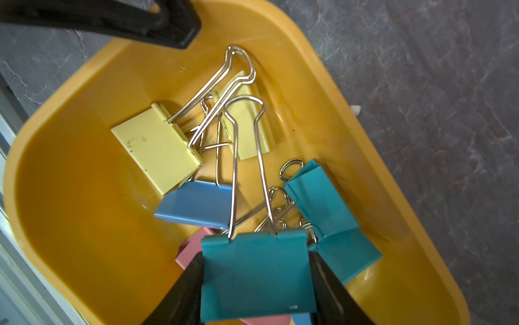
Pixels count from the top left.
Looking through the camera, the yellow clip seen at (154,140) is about 5.0 inches away.
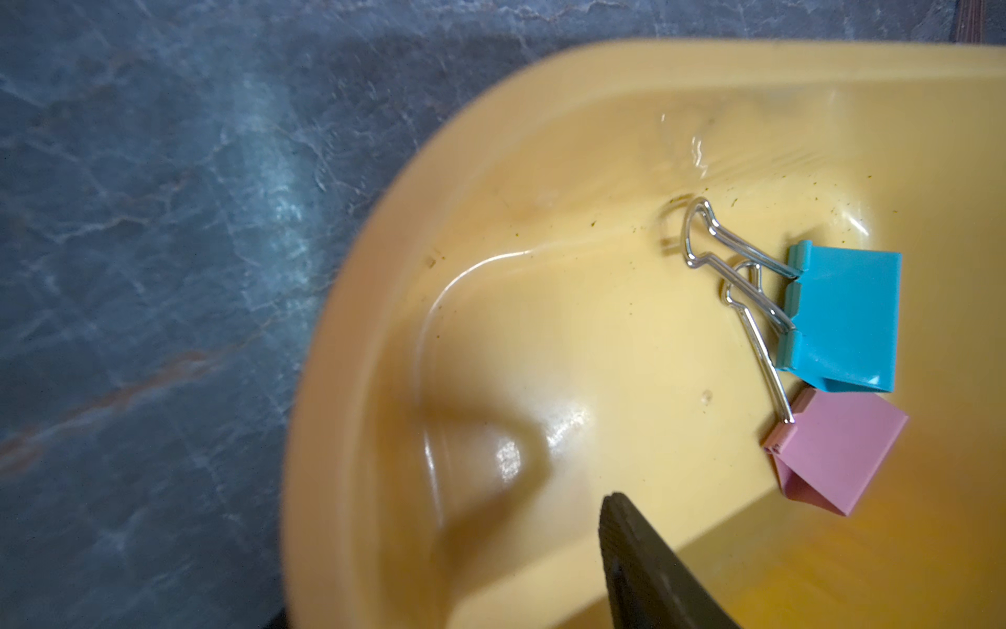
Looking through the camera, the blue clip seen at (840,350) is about 5.4 inches away.
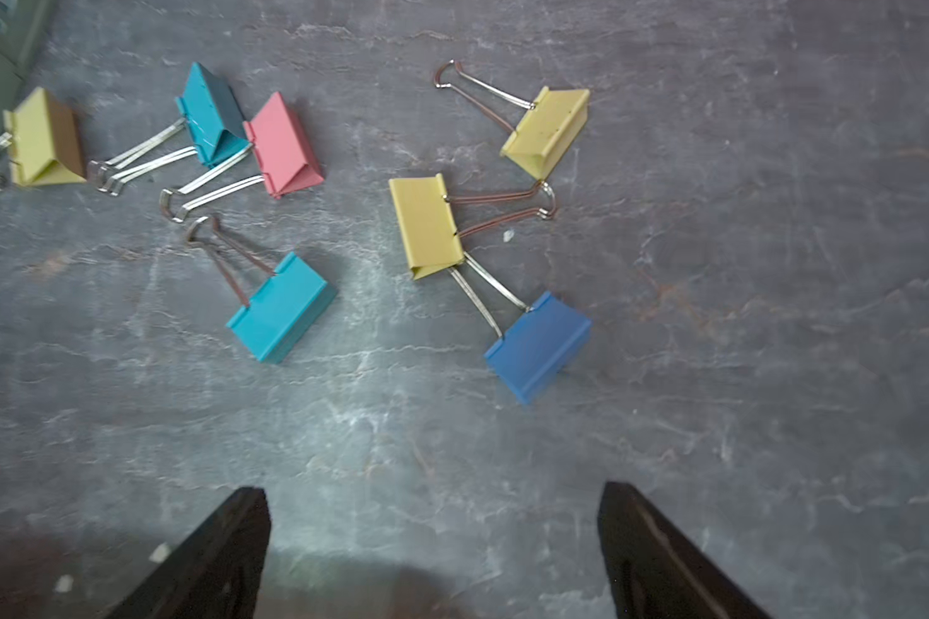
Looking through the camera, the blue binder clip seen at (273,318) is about 8.8 inches away.
